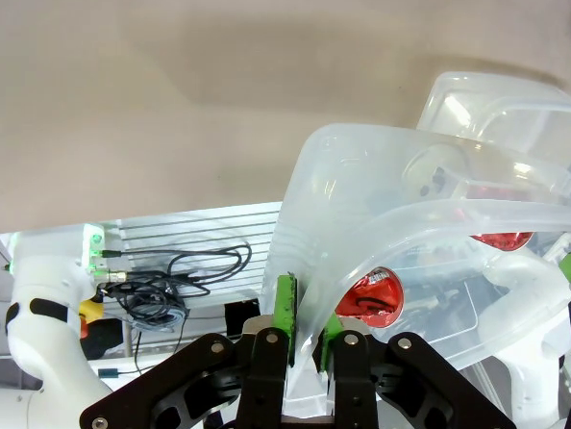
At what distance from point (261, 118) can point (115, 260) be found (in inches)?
15.58

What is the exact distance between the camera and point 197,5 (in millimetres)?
228

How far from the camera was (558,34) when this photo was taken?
320 mm

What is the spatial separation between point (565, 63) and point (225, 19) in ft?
1.60

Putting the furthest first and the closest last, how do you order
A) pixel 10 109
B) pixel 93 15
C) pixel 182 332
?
1. pixel 182 332
2. pixel 10 109
3. pixel 93 15

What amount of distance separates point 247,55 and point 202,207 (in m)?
0.18

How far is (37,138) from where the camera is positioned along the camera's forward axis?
260mm

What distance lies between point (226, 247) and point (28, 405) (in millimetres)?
468

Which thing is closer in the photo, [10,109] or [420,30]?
[10,109]

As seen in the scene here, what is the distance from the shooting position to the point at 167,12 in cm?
22.5

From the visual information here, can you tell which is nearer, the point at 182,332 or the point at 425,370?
the point at 425,370

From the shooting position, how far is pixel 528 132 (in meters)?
0.46

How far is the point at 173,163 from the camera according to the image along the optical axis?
1.092 feet

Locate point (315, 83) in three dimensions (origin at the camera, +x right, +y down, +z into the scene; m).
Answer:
(0.029, -0.123, 0.311)

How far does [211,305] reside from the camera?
2.641 feet

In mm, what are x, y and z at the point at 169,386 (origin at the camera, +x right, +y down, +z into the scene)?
(-33, 49, 88)

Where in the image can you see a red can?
[374, 301]

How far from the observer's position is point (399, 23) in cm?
28.2
